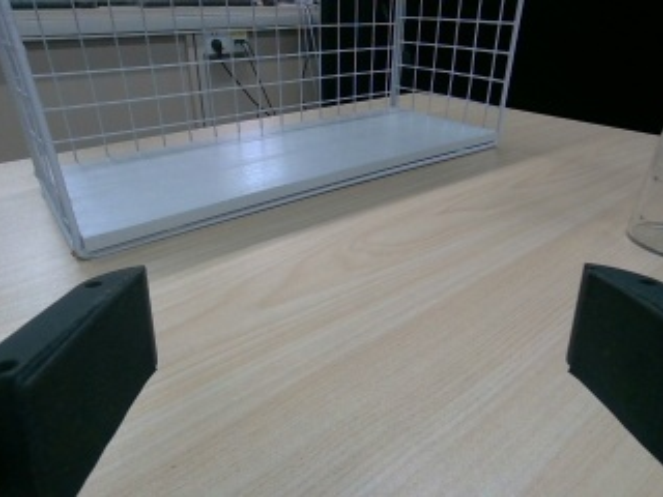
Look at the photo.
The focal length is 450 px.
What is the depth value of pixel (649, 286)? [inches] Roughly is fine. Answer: 3 in.
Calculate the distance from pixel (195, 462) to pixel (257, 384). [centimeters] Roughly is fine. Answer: 4 cm.
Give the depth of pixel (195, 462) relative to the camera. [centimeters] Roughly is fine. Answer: 15 cm.
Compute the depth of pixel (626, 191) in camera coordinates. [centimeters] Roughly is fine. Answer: 36 cm.
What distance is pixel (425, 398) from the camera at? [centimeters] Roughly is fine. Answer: 17 cm.
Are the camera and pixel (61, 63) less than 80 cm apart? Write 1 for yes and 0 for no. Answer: 0
